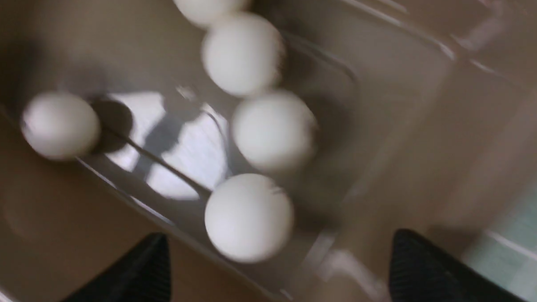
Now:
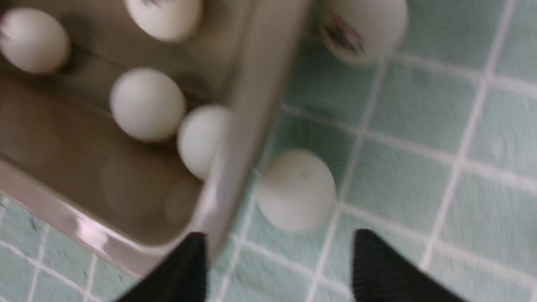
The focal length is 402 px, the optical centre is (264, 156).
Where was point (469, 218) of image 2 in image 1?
out of view
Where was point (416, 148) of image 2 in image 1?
out of view
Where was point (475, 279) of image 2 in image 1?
out of view
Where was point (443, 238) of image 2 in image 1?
out of view
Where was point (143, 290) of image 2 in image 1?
on the gripper
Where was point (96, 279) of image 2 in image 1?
out of view
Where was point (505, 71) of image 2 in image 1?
out of view
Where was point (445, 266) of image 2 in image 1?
out of view
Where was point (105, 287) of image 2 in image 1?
out of view
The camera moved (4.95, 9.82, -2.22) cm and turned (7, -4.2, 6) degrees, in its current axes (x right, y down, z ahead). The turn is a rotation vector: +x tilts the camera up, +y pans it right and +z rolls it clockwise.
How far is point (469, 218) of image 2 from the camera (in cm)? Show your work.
Same point in image 1: out of view, so can't triangulate
Depth by eye ≈ 19.5 cm
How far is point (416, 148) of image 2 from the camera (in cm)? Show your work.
Same point in image 1: out of view, so can't triangulate
Depth by eye ≈ 20.4 cm
